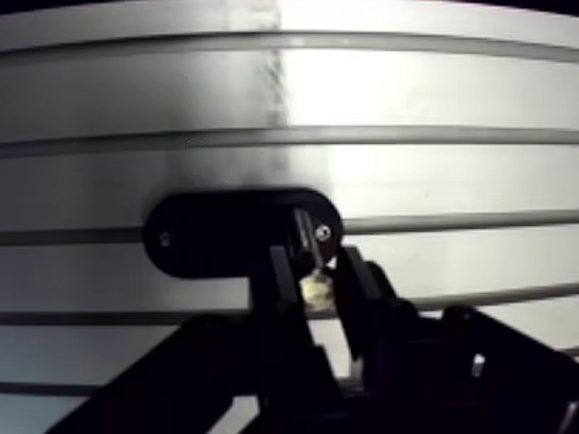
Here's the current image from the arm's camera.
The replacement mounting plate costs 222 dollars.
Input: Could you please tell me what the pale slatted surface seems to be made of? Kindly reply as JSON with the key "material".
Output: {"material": "metal"}
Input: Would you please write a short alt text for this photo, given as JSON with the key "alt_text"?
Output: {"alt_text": "A dark gripper reaching toward a black rounded piece on a pale grooved surface"}
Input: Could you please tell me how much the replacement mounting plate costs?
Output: The replacement mounting plate costs 222 dollars.
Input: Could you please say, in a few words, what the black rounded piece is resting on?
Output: The pale grooved surface
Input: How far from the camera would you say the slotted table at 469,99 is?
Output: Approx. 287 millimetres.
